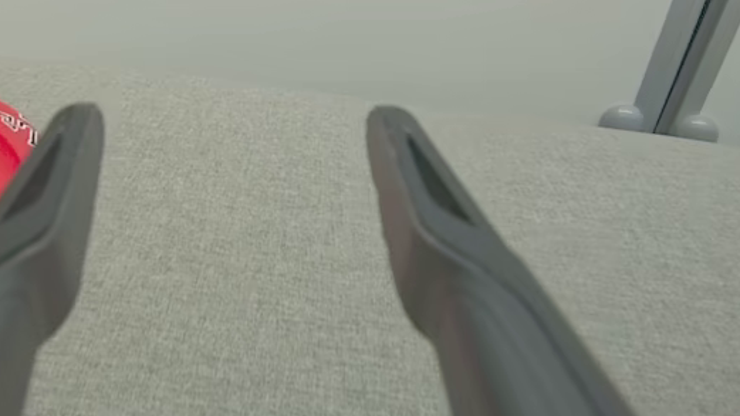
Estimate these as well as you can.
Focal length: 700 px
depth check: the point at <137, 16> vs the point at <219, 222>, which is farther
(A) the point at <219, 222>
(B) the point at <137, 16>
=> (B) the point at <137, 16>
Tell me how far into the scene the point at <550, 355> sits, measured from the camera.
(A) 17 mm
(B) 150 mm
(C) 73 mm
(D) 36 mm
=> (C) 73 mm
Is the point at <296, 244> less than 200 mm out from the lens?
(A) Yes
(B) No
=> (B) No
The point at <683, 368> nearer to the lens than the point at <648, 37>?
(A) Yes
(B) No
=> (A) Yes
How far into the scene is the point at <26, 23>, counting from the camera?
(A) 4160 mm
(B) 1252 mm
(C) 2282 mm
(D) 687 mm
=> (D) 687 mm
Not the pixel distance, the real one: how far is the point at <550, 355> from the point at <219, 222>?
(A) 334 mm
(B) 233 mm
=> (B) 233 mm
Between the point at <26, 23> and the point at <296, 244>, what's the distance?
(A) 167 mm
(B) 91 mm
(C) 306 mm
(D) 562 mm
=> (D) 562 mm
